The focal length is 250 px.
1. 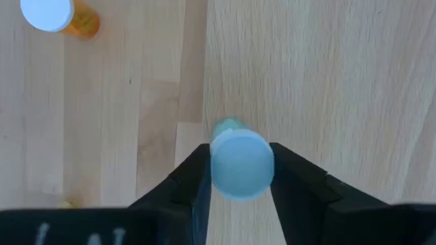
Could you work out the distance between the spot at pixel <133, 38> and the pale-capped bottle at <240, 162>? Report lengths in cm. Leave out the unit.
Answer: 24.4
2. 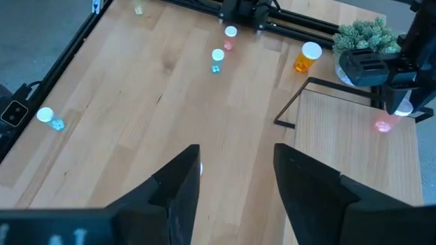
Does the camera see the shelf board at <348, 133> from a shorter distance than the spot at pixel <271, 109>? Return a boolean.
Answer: true
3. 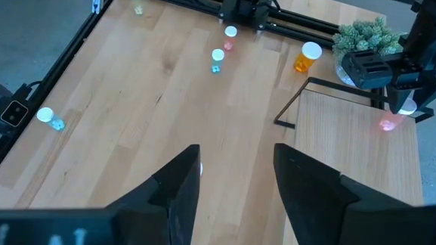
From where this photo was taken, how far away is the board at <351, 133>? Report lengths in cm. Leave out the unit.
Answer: 39.2
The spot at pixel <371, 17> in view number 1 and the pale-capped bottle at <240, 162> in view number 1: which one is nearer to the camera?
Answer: pale-capped bottle at <240, 162> in view number 1
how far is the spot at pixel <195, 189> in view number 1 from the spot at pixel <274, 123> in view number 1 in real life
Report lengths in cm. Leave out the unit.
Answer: 9.7
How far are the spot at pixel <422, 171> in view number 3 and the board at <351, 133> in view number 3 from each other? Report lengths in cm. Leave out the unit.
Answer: 138.0
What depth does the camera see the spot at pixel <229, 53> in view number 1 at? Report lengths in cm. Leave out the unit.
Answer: 14.7
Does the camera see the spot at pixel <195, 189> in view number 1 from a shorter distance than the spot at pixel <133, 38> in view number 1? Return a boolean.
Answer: true
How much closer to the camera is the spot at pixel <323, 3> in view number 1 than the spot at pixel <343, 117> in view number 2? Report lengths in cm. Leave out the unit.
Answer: 25.8
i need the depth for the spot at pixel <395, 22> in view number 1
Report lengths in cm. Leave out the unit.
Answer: 14.5
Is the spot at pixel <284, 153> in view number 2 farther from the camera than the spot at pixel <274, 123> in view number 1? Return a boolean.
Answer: false
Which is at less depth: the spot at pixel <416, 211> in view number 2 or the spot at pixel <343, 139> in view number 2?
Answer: spot at pixel <416, 211> in view number 2
